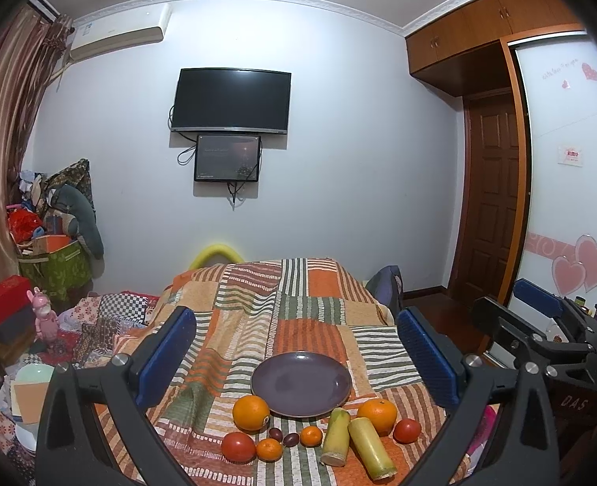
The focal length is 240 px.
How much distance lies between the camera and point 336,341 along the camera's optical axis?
0.566m

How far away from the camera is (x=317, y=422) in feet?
1.061

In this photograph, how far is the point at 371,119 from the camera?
1583 mm

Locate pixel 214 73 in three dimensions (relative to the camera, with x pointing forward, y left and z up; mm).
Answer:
(1174, 523, 1052)

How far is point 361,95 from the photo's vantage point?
1515mm

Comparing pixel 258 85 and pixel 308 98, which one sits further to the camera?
pixel 308 98

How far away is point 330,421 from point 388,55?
2.291m

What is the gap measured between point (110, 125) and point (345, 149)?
1.660 meters

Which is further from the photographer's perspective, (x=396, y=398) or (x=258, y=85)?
(x=258, y=85)

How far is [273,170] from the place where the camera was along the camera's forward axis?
4.905 ft

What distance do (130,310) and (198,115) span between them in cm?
112.6

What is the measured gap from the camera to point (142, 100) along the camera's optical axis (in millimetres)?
1137

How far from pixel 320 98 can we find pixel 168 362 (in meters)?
1.733

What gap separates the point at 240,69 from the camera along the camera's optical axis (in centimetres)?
120.9

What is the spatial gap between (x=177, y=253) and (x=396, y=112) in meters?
1.928

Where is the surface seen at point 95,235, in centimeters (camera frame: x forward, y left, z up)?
(116.4, 131.7, 4.1)

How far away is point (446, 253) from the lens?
2114 mm

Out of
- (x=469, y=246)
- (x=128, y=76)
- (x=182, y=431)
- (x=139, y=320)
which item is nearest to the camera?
(x=182, y=431)

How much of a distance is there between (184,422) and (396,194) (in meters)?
1.903

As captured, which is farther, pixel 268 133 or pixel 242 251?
pixel 242 251

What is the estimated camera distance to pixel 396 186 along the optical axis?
176.7 centimetres

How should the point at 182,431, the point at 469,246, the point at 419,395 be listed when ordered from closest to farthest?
the point at 182,431
the point at 419,395
the point at 469,246

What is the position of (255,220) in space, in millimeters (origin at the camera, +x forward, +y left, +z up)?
(1542, 276, 146)
